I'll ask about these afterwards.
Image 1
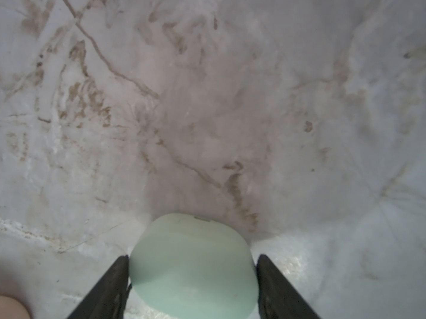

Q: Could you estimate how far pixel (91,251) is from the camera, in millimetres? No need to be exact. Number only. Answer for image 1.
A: 119
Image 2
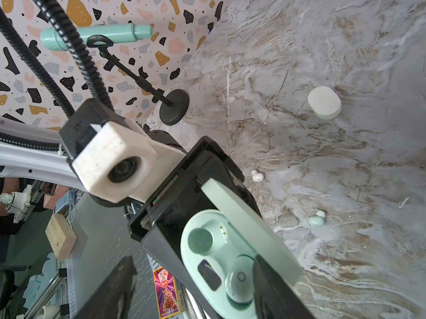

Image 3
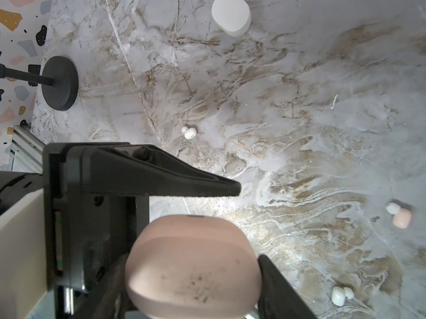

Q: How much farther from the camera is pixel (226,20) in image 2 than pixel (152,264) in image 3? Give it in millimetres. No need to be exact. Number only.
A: 537
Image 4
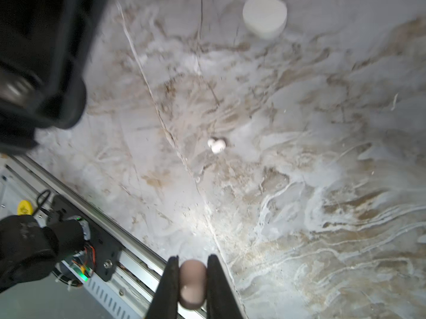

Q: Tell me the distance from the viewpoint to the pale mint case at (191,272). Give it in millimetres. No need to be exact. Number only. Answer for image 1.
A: 87
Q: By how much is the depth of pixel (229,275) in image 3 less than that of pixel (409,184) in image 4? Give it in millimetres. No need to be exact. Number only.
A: 153
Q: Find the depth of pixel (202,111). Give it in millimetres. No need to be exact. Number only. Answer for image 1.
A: 101
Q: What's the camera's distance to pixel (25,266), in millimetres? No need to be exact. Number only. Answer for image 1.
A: 124
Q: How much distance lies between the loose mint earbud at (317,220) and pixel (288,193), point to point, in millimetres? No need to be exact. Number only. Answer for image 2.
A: 60
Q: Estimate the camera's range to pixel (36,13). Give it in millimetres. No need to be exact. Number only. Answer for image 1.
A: 96
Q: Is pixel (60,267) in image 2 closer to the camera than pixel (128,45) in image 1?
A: no
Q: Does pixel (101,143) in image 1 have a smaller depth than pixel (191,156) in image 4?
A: yes
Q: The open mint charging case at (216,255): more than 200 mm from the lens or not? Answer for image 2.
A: no
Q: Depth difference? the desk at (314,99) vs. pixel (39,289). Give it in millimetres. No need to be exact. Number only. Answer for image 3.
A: 183
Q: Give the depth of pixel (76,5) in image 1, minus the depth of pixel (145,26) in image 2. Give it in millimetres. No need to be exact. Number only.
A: -292
